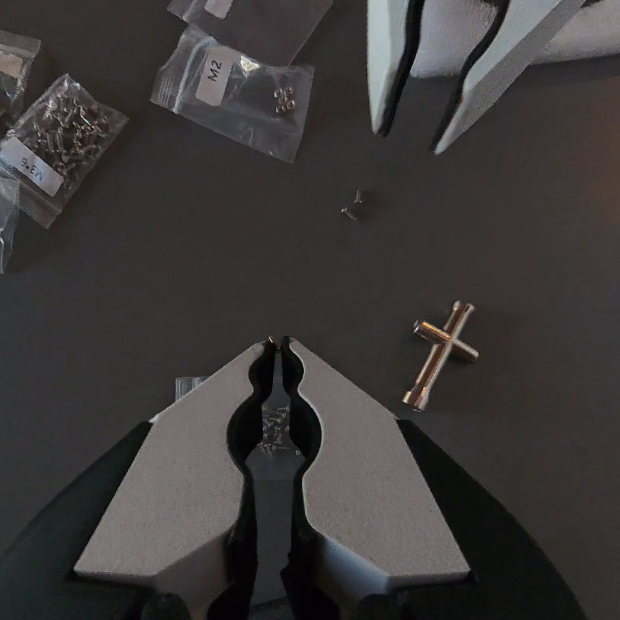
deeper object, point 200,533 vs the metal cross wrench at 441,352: metal cross wrench at 441,352
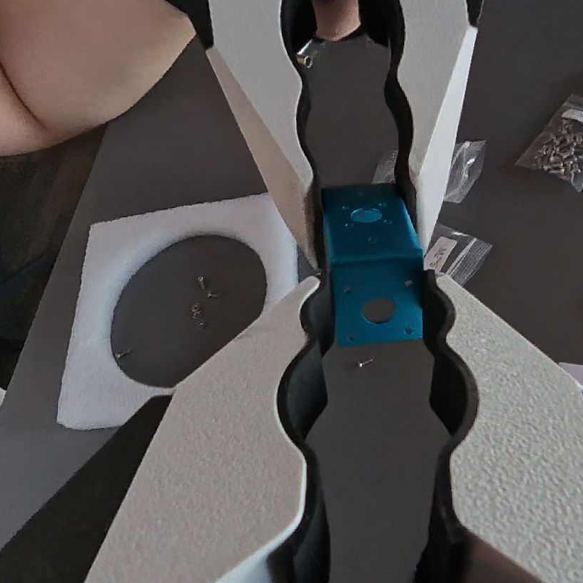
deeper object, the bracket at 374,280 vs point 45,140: point 45,140
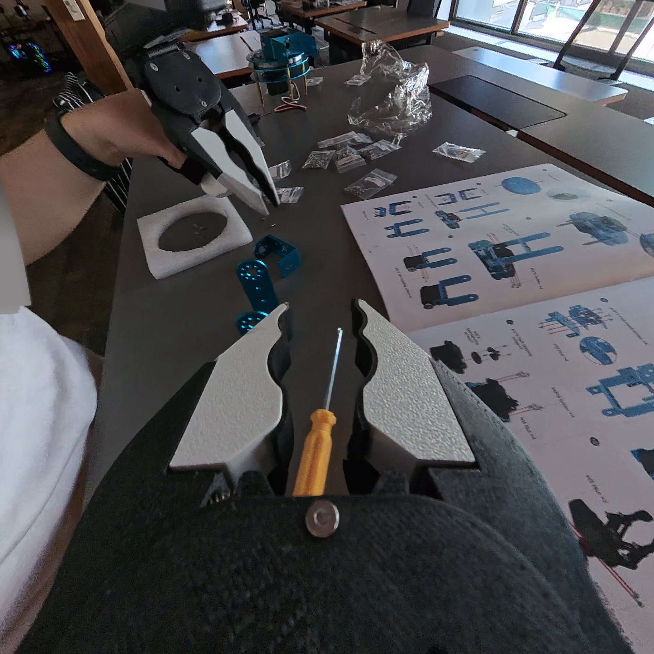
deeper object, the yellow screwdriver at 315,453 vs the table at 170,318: table
